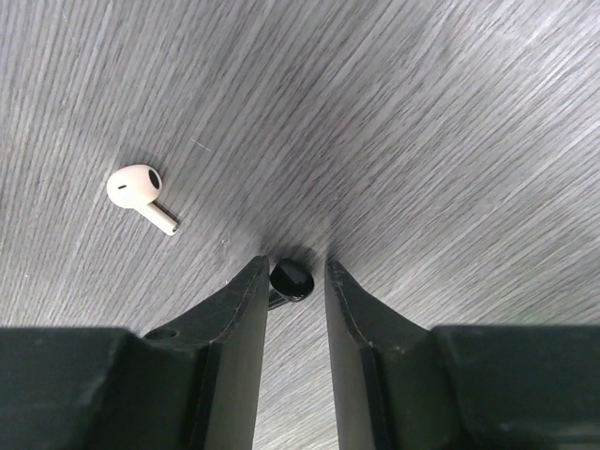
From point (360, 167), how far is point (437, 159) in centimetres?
2.5

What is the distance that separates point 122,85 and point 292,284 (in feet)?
0.306

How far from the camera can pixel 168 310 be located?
178mm

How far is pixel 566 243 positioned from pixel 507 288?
0.027 metres

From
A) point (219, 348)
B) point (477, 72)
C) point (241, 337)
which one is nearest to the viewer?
point (219, 348)

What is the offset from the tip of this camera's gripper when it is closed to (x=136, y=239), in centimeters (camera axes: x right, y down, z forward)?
(-6.8, -1.2, 0.7)

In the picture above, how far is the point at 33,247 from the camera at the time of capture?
16.8 cm

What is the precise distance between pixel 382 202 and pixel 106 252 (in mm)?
122

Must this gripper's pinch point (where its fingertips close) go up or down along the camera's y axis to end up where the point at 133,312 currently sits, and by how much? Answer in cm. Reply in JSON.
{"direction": "down", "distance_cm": 2.6}

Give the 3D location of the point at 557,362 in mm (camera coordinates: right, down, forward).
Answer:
(23, 12, 32)

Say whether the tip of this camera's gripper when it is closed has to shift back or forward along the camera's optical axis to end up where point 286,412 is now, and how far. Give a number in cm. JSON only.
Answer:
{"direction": "forward", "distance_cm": 6.1}

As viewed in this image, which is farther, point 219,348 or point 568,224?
point 568,224

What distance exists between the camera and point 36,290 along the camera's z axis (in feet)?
0.604

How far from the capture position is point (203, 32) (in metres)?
0.109

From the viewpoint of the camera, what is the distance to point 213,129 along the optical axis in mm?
125

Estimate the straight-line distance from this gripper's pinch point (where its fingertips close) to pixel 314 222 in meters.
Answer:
0.023

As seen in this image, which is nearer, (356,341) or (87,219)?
(356,341)

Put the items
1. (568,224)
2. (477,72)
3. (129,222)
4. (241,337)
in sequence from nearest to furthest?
(241,337), (477,72), (568,224), (129,222)

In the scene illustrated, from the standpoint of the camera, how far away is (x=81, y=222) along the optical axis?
6.13 inches

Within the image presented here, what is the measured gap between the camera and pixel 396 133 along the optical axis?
0.117 metres

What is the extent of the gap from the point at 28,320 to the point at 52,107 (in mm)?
132

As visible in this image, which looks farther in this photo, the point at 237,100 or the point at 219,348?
the point at 237,100

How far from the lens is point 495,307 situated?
0.149 metres

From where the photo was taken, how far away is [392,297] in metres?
0.154

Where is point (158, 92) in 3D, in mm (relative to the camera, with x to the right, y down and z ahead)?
(-47, -44, 121)

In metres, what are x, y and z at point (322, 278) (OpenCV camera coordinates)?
(0.009, 0.023, 0.154)

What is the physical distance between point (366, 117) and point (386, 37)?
0.023 meters
